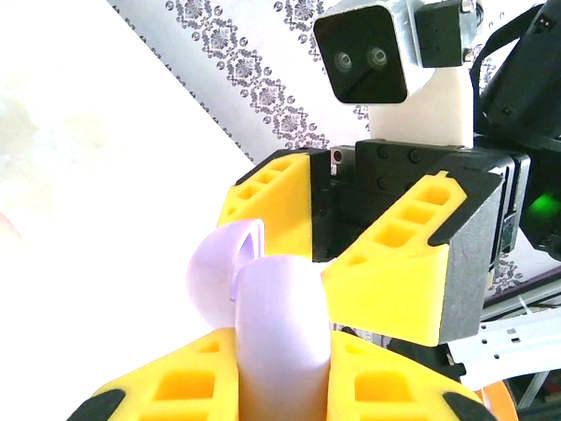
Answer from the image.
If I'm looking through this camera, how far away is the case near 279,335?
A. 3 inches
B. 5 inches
A.

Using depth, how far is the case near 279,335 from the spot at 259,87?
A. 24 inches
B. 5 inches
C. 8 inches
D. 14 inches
A.

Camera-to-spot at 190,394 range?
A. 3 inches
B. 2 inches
A.

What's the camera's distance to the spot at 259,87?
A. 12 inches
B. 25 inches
B.

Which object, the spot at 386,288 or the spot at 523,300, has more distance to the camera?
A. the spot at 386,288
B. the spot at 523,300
B.

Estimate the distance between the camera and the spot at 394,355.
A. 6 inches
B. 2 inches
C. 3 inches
C.

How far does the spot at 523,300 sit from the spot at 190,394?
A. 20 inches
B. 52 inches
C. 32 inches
C.

